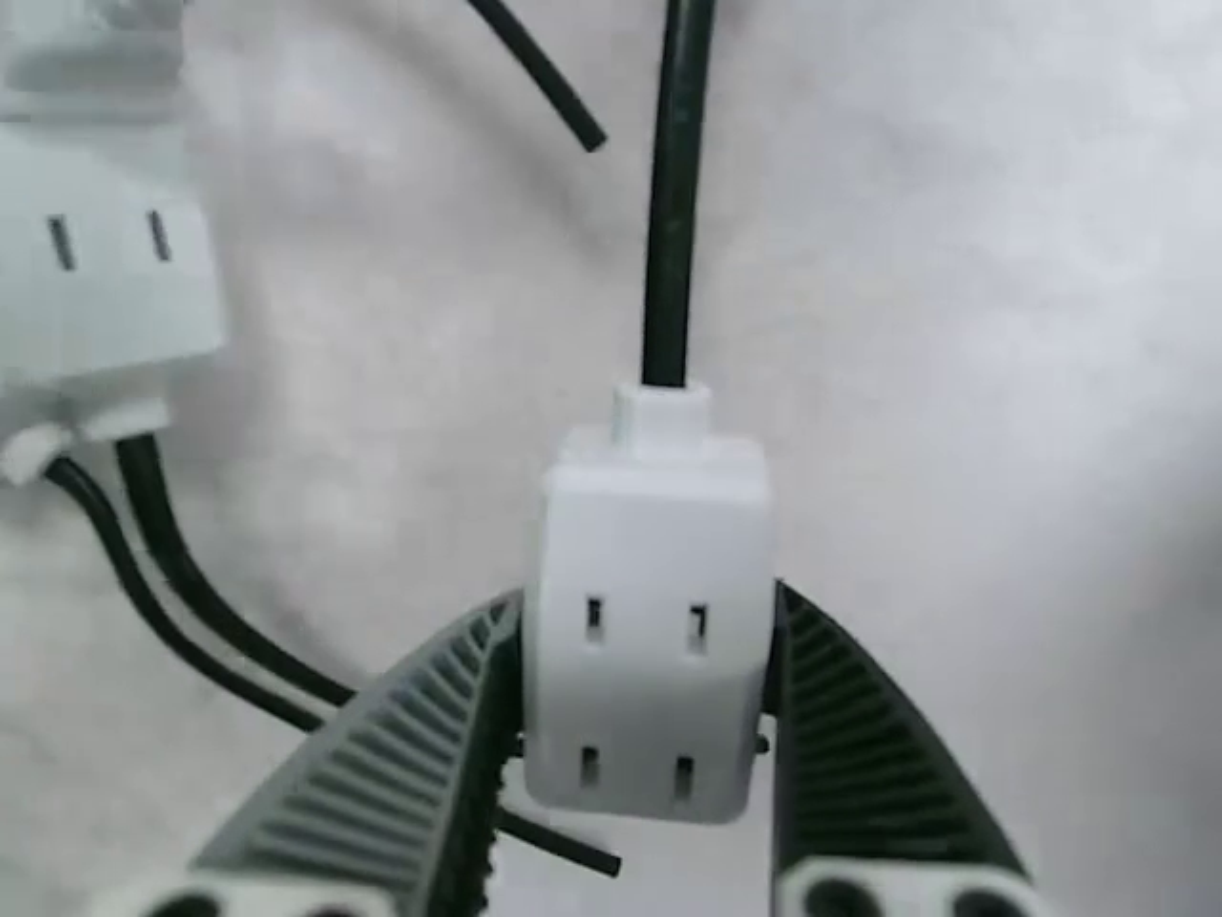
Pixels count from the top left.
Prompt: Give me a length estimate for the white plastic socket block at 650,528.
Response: 0.06 metres

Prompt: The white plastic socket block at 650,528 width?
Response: 0.03 metres

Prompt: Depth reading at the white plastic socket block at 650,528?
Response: 0.11 metres

